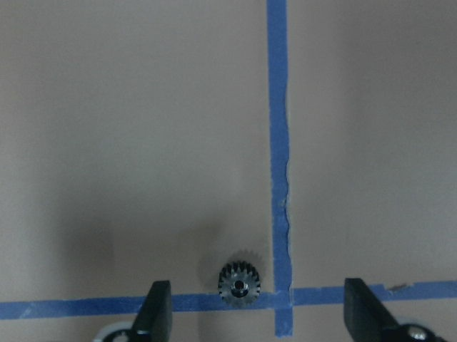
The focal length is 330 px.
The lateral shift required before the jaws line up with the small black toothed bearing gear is 8 mm left.
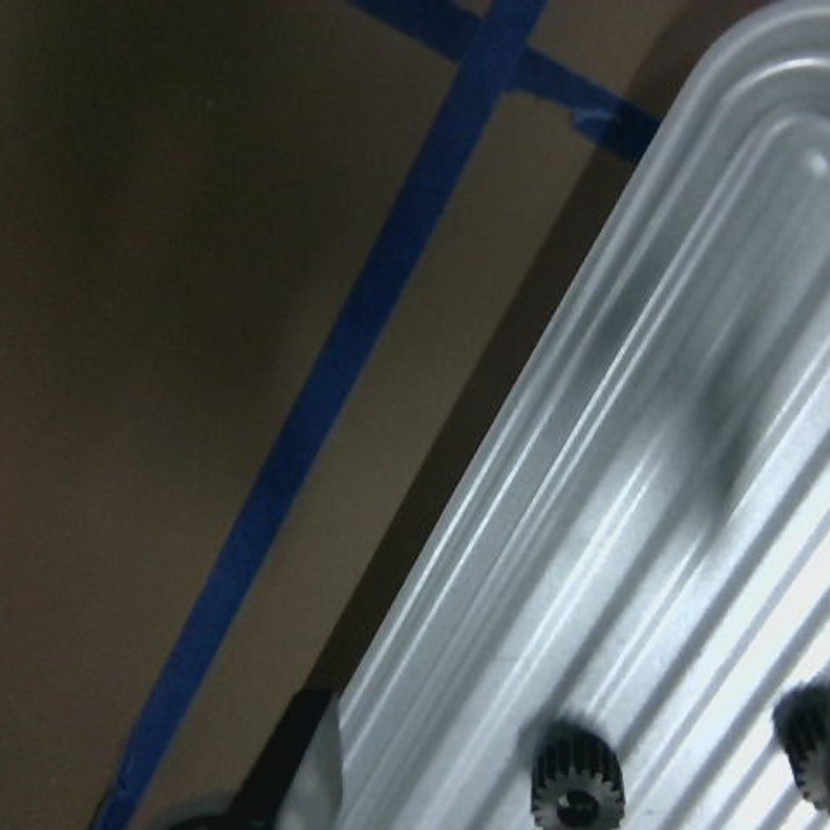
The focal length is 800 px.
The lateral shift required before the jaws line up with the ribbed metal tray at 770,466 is 44 mm right.
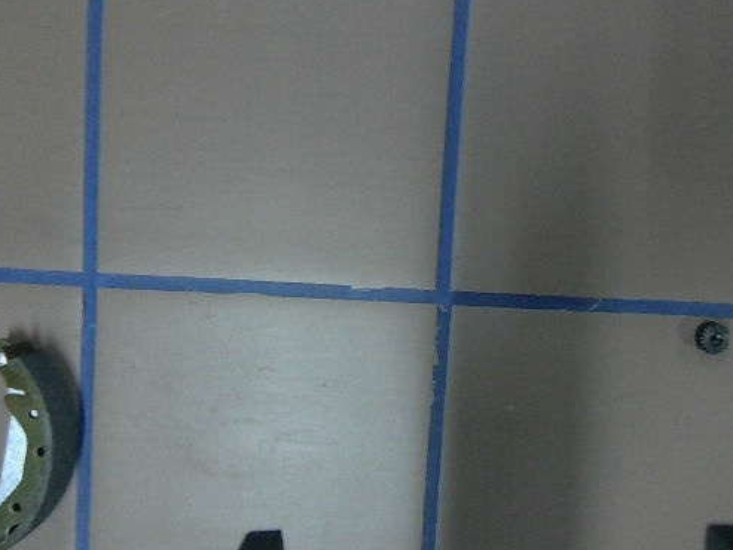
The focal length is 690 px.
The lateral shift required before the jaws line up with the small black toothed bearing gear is 172 mm right.
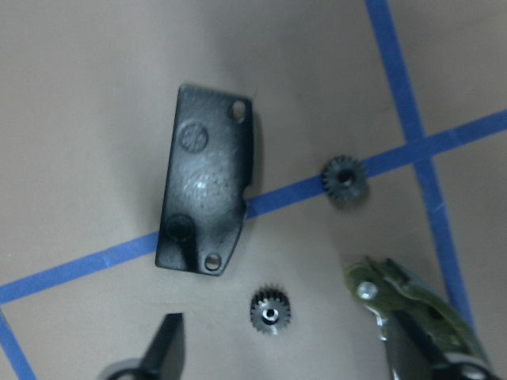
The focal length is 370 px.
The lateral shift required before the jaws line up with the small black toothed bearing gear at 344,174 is 30 mm right.
